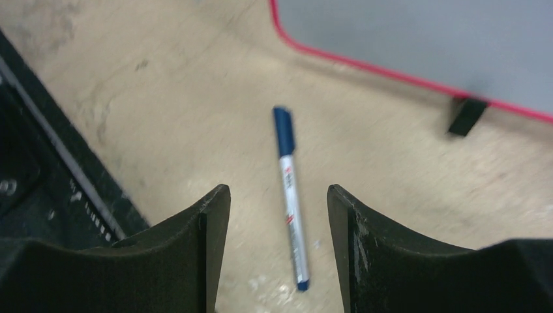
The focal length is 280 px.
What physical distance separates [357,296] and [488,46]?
15.5 centimetres

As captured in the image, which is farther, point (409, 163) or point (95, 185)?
point (95, 185)

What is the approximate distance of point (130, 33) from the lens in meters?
0.284

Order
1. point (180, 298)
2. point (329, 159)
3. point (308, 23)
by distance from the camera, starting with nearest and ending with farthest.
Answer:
point (180, 298)
point (308, 23)
point (329, 159)

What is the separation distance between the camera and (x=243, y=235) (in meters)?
0.229

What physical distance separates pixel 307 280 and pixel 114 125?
22.8cm

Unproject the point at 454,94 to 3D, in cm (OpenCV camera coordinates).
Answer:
(11.9, -4.6, 19.3)

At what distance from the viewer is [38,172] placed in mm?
278

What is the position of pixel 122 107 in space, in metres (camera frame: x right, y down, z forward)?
(-0.155, -0.051, 0.273)

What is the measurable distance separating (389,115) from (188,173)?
0.571 ft

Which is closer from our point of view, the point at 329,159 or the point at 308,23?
the point at 308,23

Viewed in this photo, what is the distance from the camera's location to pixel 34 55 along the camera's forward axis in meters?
0.310

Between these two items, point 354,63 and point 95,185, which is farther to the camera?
point 95,185

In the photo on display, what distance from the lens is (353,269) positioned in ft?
0.298

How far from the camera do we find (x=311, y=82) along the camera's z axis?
0.770 ft

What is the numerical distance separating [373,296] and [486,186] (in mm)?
172

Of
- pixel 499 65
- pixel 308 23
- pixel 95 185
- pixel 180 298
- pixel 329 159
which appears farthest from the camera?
pixel 95 185

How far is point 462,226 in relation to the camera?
19.6cm

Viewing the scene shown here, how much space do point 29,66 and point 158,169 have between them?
20.9 cm

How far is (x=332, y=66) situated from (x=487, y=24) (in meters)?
0.109

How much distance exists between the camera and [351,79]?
228 mm

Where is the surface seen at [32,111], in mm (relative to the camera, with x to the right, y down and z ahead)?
(-265, -52, 296)

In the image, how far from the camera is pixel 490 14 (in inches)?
5.56
